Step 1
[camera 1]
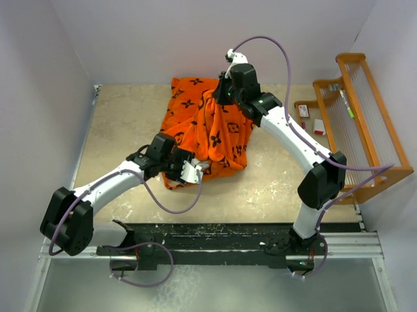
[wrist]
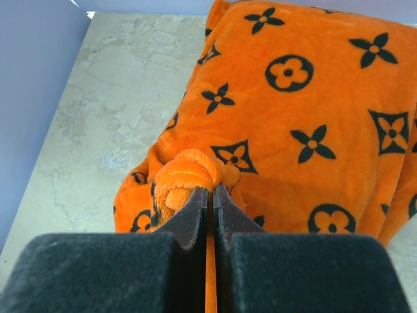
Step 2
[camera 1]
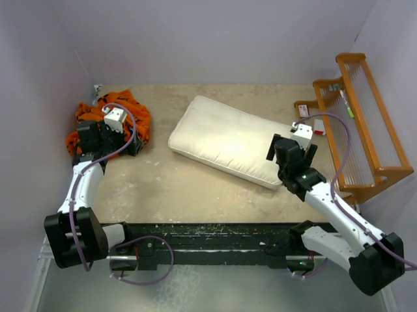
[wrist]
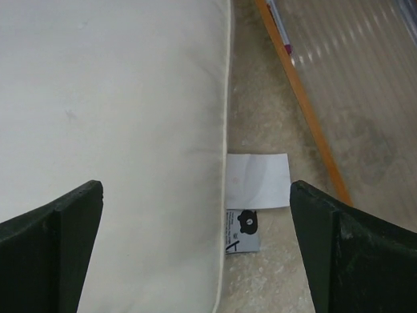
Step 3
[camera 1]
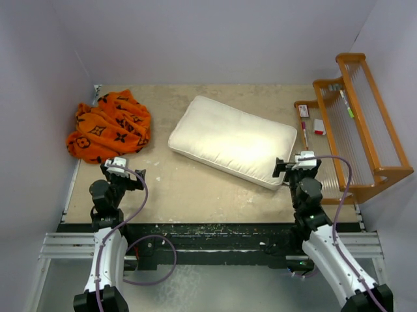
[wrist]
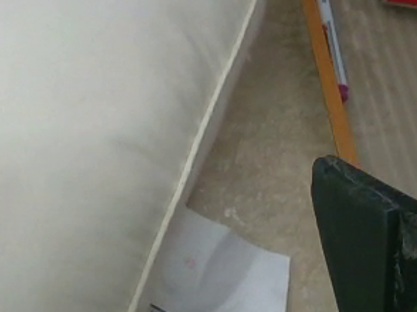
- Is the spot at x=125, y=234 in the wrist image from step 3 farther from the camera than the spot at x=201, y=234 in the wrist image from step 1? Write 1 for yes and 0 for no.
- 1
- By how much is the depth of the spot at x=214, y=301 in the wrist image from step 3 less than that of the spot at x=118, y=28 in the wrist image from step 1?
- 33.1 centimetres
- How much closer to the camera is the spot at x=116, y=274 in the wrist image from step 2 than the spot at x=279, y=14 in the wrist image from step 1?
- 15.6 centimetres
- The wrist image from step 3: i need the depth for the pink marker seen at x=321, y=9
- ~37.1 centimetres
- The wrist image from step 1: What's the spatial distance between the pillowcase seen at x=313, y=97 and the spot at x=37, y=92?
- ~62.7 centimetres
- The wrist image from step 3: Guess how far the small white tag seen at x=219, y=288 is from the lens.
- ~27.8 centimetres
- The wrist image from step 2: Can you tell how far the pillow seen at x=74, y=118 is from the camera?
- ~21.2 centimetres
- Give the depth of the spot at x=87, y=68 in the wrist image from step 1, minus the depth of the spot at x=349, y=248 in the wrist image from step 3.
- 48.8 centimetres
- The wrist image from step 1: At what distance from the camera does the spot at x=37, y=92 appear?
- ~61.0 centimetres
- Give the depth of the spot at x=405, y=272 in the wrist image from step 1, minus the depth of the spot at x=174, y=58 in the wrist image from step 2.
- 9.9 centimetres
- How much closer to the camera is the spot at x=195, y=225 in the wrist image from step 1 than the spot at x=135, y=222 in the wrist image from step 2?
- 12.4 centimetres
